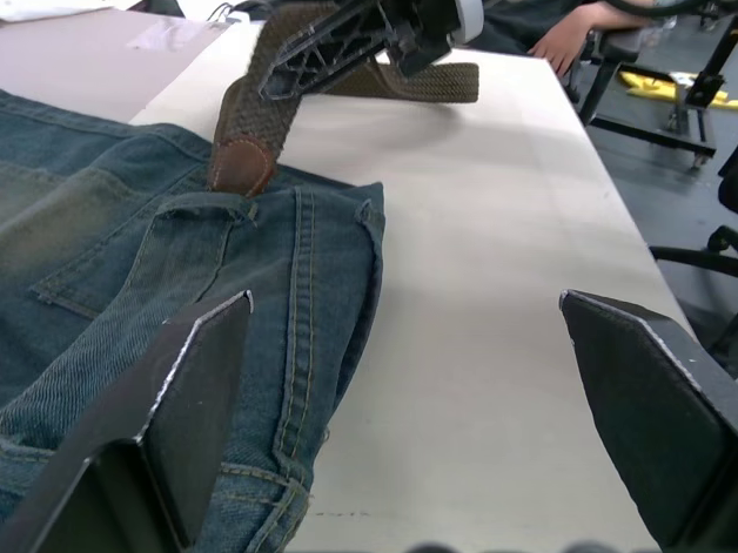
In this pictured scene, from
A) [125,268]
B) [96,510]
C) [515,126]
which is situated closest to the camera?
[96,510]

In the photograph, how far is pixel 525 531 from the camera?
168 mm

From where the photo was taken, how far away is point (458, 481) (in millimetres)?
181

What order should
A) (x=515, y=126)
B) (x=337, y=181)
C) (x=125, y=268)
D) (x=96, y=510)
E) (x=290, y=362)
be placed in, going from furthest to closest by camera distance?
(x=515, y=126)
(x=337, y=181)
(x=125, y=268)
(x=290, y=362)
(x=96, y=510)

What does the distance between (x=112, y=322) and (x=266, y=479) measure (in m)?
0.104

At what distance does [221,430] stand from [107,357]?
12.0 centimetres

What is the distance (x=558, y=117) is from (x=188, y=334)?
1.477 ft

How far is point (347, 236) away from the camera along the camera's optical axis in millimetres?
252

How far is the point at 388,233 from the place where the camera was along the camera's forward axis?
0.966ft

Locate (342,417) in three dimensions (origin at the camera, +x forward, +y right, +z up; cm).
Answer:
(20.0, -1.2, -6.0)

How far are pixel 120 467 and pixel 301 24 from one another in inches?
9.91

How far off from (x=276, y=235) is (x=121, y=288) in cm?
7.8

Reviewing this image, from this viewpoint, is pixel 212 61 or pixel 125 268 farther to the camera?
pixel 212 61

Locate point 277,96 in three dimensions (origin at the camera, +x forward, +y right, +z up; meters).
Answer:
(0.254, -0.050, 0.098)

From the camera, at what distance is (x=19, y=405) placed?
0.153 meters

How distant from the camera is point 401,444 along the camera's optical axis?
0.630 ft

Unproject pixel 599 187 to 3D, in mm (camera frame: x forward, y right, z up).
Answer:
(355, 176, 68)

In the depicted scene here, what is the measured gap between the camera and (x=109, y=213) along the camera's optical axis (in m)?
0.270

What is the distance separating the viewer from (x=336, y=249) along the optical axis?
24.3 cm

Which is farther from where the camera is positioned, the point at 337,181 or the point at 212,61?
the point at 212,61

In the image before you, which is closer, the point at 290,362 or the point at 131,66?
the point at 290,362

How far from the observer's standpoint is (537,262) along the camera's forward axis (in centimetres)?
28.5

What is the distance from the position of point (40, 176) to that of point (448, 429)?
0.949ft
